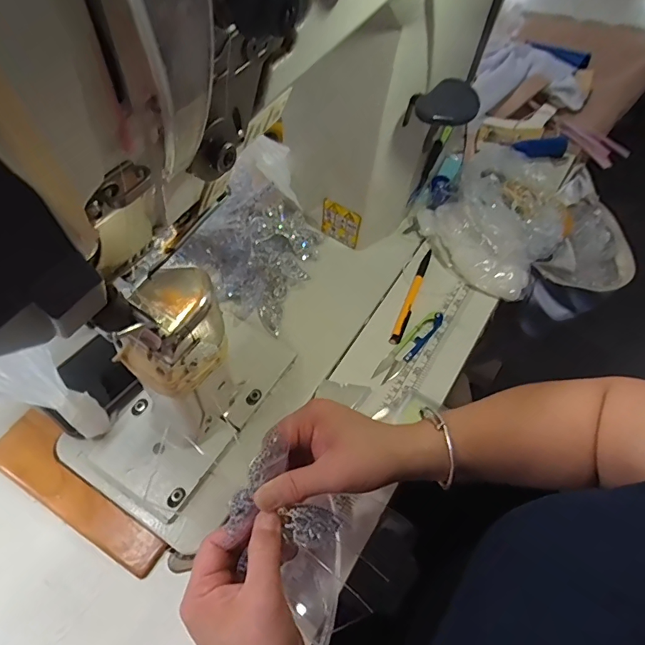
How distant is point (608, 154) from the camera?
2.204 ft

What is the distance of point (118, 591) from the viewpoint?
0.376m

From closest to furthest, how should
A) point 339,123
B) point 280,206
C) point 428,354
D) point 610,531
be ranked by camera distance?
1. point 610,531
2. point 339,123
3. point 428,354
4. point 280,206

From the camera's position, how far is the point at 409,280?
54.3cm

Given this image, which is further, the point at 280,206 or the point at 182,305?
the point at 280,206

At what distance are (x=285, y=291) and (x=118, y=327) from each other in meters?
0.270

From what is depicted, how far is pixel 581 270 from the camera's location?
0.590 m

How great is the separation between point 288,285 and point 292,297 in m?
0.016

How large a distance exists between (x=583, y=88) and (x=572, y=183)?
230 mm

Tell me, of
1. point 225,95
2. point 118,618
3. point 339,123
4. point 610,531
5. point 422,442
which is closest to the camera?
point 225,95

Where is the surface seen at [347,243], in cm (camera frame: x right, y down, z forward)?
(3.0, -9.5, 55.4)

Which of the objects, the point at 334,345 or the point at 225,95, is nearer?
the point at 225,95

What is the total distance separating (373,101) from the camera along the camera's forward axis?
0.389 meters

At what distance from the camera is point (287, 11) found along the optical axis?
147 mm

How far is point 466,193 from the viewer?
494 mm

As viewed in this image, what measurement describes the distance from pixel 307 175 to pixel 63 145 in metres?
0.388

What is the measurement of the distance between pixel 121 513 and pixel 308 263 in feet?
1.049

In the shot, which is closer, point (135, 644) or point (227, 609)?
point (227, 609)

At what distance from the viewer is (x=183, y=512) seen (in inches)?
15.87

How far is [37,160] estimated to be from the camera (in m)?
0.136

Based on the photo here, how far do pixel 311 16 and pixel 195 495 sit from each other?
37.4 centimetres

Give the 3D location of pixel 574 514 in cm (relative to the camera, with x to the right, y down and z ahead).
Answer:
(15.8, 12.1, 28.1)

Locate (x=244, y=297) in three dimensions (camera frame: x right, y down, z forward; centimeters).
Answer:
(-8.5, -2.7, 49.4)
